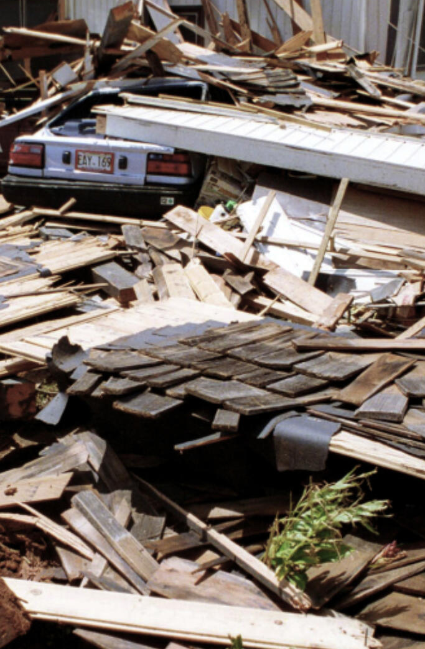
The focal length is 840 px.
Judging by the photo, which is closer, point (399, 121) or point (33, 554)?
point (33, 554)

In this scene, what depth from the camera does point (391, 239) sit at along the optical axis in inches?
288

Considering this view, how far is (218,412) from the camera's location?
13.5 ft

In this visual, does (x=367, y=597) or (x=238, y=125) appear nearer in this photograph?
(x=367, y=597)

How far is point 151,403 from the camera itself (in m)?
4.24

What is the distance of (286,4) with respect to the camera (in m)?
15.3

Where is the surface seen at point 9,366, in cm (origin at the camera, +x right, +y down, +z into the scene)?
(-135, 28, 551)

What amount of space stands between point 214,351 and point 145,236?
3.42 metres

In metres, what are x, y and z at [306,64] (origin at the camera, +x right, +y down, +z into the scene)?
(1.26, -3.50, 11.30)

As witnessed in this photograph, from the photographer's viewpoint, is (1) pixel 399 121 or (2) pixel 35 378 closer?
(2) pixel 35 378

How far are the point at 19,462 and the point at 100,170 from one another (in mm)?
4277

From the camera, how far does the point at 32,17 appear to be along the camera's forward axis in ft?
60.0

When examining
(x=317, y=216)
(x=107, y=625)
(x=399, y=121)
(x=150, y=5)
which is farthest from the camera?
(x=150, y=5)

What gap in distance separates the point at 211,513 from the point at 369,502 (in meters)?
0.82

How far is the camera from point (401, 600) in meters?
3.81

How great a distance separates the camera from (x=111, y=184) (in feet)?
28.6

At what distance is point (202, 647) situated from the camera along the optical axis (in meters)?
3.49

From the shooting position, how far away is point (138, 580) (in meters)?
3.87

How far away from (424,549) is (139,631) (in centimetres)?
140

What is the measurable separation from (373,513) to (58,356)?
2.15 m

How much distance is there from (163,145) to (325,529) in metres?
5.77

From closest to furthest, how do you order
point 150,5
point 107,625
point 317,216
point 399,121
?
1. point 107,625
2. point 317,216
3. point 399,121
4. point 150,5

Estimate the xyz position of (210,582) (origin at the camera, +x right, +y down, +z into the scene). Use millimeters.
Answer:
(-14, 1189, 3871)
